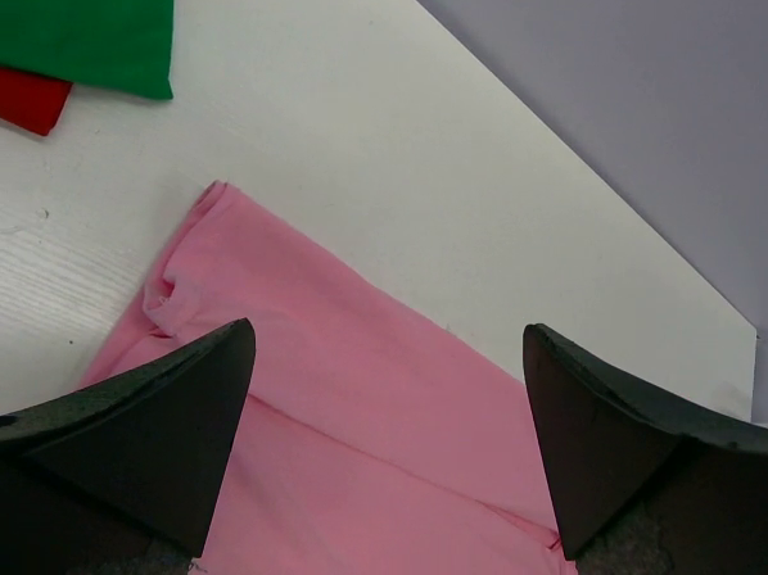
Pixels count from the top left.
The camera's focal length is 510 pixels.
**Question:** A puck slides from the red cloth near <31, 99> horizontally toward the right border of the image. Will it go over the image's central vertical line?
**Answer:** yes

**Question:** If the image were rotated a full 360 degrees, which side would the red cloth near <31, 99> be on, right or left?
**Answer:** left

